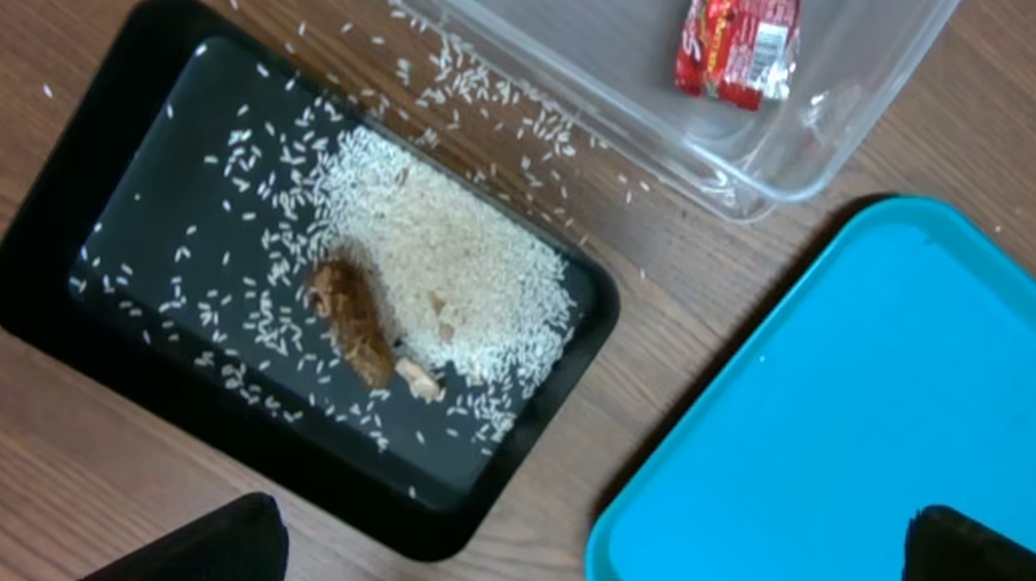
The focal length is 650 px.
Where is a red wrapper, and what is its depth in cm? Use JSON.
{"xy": [742, 19], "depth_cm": 32.1}
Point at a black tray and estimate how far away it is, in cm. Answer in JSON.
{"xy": [127, 187], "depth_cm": 34.0}
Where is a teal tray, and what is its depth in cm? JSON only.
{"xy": [920, 389], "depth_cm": 38.6}
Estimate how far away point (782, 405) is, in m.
0.38
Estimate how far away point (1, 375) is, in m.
0.35
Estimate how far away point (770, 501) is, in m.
0.39
